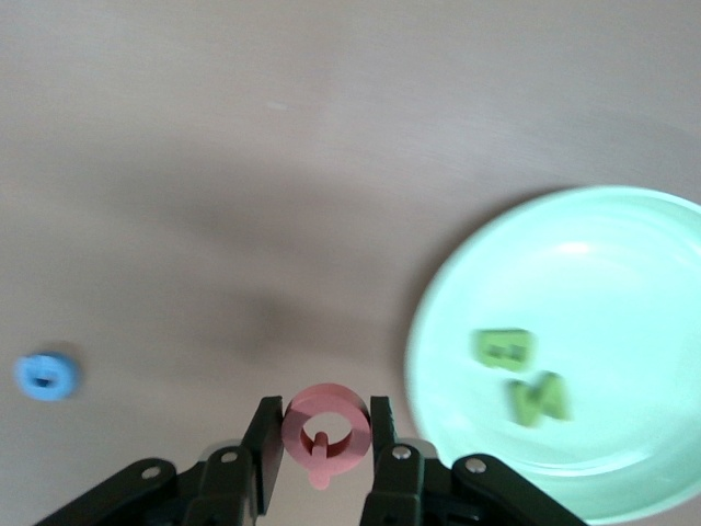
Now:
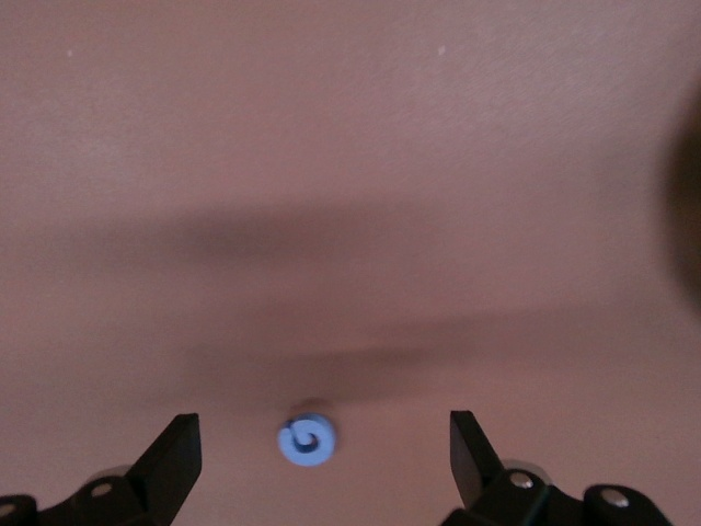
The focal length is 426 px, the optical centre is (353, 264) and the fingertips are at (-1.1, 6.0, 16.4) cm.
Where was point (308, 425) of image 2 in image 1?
[52, 363]
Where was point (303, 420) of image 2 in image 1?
[49, 357]
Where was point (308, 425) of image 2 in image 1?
[52, 363]
